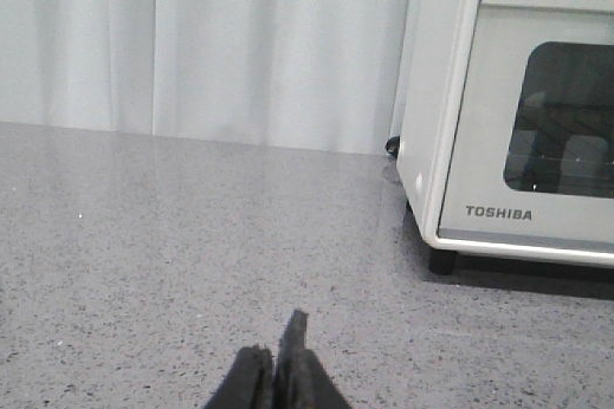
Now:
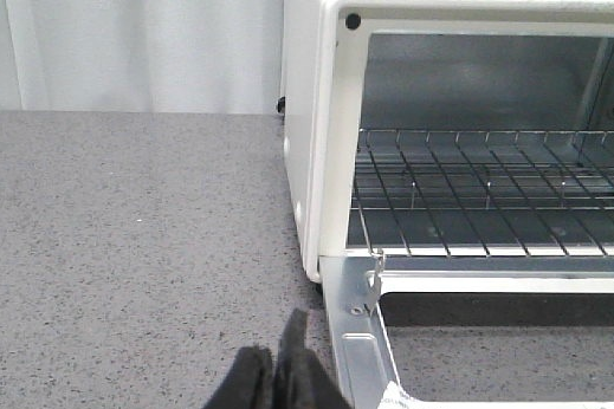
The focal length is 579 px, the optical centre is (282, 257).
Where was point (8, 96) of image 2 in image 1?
[142, 121]
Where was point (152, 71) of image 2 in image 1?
[272, 107]
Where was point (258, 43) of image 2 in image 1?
[374, 86]
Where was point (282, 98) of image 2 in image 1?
[392, 138]
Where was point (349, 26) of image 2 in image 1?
out of view
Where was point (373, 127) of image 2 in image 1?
hidden
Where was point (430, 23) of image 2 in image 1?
out of view
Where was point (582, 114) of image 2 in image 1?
out of view
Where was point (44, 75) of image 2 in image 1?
[176, 104]
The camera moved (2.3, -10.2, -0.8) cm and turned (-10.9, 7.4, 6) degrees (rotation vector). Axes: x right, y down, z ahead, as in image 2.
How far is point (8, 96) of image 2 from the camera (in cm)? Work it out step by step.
Match in image 1: (142, 121)
Lens distortion: small
Corrected for the turn = (142, 121) rotated by (10.9, -7.4, -6) degrees = (26, 11)
Shift in y = 11 - 96 = -85 px
Pixels from centre = 11 - 257 = -246 px
Depth = (focal length * move down - pixels from centre * move ahead) / shift = (579 * (-10.2) - (-246) * (-0.8)) / (-85) = (-5905.8 - 196.8) / (-85) = -6102.6 / (-85) = 71.8 cm
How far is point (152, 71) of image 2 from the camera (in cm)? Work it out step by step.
Match in image 1: (272, 107)
Lens distortion: small
Corrected for the turn = (272, 107) rotated by (10.9, -7.4, -6) degrees = (170, -15)
Shift in y = -15 - 71 = -86 px
Pixels from centre = -15 - 257 = -272 px
Depth = (focal length * move down - pixels from centre * move ahead) / shift = (579 * (-10.2) - (-272) * (-0.8)) / (-86) = (-5905.8 - 217.6) / (-86) = -6123.4 / (-86) = 71.2 cm
